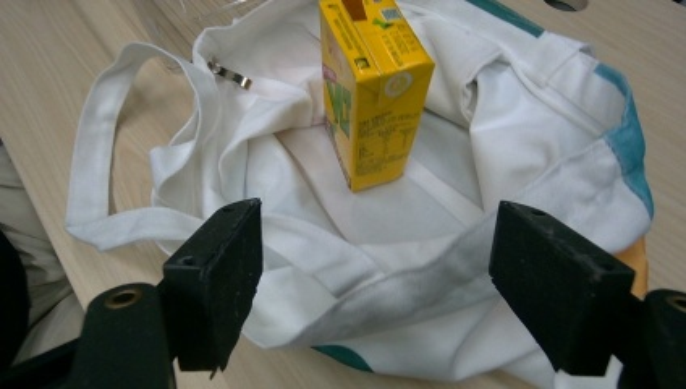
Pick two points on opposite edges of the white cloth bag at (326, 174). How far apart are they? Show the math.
Physical span ~ 35.8 cm
Edges: (74, 146), (653, 211)
Span in pixels = sqrt((653 - 74)**2 + (211 - 146)**2) = 583 px
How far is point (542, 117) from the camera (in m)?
0.228
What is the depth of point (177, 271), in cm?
6.5
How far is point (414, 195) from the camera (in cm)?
25.5
